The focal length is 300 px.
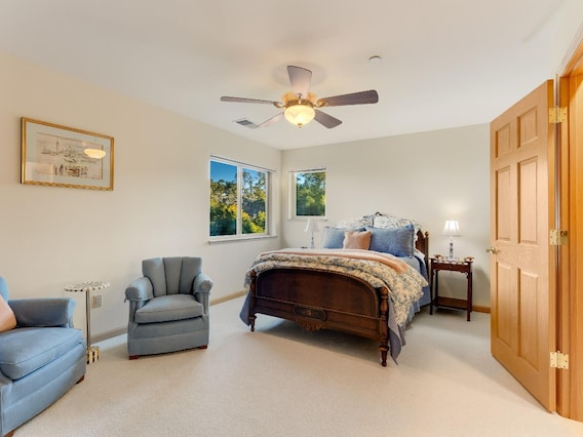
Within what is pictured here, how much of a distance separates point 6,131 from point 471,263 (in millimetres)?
4996

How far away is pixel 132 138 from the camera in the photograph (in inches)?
138

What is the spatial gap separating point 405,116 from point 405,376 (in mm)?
3034

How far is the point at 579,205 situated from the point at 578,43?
927mm

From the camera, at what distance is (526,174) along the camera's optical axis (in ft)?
7.05

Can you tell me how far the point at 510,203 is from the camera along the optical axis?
2352 millimetres

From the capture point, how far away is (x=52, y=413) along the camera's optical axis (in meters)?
1.99

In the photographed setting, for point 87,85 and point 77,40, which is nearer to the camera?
point 77,40

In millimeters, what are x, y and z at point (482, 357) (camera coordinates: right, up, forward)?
(1753, -1270, 2679)

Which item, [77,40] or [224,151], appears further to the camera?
[224,151]

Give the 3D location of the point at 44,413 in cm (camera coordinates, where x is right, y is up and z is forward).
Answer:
(-157, -125, 199)

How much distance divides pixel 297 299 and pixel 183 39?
2494 millimetres

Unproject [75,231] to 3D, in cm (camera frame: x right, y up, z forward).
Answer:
(-210, -12, 303)

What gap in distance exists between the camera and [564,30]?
1811 millimetres

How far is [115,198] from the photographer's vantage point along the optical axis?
3.35 meters

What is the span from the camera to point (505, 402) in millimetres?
1998

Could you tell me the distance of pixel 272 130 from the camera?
4590 mm

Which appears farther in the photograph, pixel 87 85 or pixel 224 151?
pixel 224 151

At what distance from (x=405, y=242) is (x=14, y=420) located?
383 centimetres

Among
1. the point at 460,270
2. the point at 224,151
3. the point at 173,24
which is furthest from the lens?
the point at 224,151

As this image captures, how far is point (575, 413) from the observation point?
5.87 feet

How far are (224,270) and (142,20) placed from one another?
339 centimetres

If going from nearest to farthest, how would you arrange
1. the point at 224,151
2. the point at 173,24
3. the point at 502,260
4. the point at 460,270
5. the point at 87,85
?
the point at 173,24, the point at 502,260, the point at 87,85, the point at 460,270, the point at 224,151
